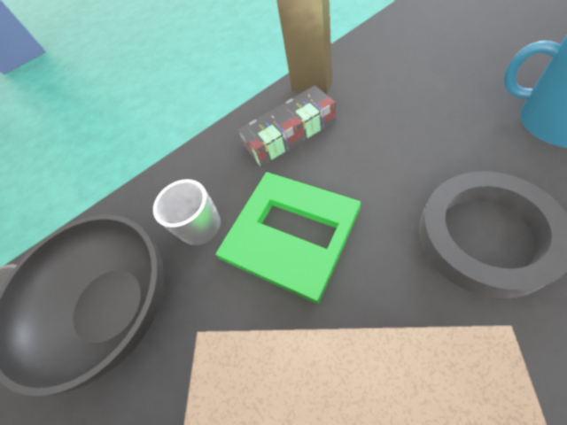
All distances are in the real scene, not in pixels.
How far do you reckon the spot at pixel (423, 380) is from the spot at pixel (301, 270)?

0.131 meters

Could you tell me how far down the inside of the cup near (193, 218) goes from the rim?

0.043 meters

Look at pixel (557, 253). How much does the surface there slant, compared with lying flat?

0 deg

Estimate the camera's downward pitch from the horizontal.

58 deg

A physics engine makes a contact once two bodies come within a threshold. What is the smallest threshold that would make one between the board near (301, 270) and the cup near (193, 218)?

0.018 meters

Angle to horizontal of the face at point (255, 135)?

0 deg

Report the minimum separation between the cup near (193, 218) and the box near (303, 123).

0.070 meters

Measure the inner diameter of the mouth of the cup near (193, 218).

0.046 meters

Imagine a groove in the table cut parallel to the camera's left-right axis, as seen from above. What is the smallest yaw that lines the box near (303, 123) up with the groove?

32 deg

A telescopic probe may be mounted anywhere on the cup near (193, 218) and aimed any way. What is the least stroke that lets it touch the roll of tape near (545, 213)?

0.194 meters

